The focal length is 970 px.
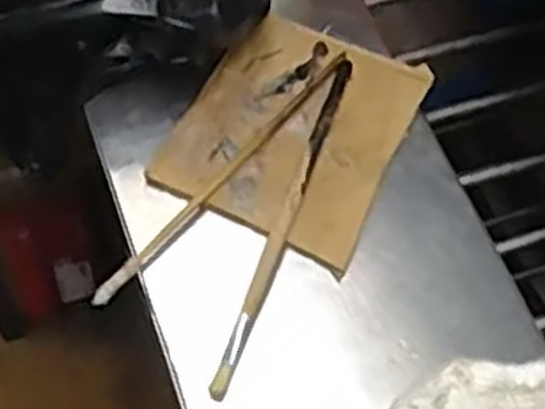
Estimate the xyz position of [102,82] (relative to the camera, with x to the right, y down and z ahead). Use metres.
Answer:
(-0.128, -0.092, 0.737)

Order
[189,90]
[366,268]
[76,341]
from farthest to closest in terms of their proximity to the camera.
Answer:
[76,341], [189,90], [366,268]

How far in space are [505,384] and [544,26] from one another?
0.58 metres

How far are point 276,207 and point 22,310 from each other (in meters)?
0.85

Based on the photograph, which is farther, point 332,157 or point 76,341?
point 76,341

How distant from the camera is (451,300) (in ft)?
2.17

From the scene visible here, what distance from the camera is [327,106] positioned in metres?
0.72

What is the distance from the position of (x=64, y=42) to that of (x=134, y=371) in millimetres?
887

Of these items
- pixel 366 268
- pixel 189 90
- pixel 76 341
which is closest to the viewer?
pixel 366 268

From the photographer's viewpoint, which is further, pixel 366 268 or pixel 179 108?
pixel 179 108

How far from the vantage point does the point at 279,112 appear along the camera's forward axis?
72.6 centimetres

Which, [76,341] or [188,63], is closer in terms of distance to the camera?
[188,63]

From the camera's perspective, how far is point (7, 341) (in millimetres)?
1498

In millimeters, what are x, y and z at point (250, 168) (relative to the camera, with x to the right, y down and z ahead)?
(-15, -26, 694)

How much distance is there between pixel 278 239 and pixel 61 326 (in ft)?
2.83

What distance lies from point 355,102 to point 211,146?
0.12 metres

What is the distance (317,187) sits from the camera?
0.69 metres

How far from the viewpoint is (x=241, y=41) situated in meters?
0.74

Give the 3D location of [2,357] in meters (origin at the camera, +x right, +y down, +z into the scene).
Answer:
(-0.421, 0.238, 1.519)

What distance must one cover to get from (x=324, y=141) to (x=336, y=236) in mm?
76

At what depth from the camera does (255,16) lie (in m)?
0.72

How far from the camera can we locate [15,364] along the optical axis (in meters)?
1.52

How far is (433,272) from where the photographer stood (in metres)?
0.67
